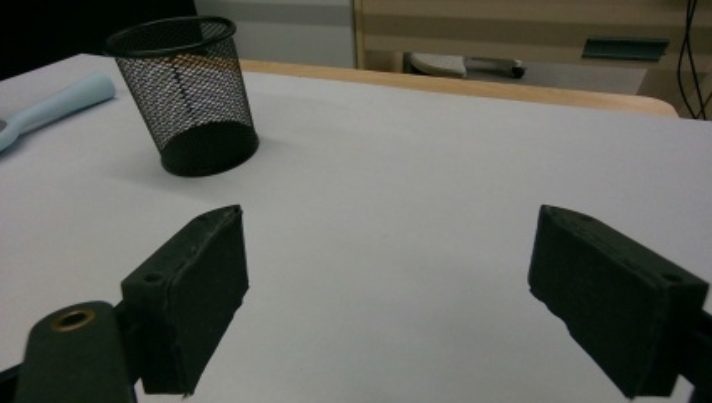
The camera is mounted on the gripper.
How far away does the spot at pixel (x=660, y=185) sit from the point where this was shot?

9.8 in

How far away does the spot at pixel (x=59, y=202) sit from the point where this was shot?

10.7 in

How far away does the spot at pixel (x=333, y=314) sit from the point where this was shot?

7.3 in

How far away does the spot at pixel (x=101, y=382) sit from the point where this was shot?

1.8 in

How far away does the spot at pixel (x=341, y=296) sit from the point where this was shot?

7.6 in

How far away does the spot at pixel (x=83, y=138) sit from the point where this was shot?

13.9 in

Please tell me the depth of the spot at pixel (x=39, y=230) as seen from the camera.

9.7 in

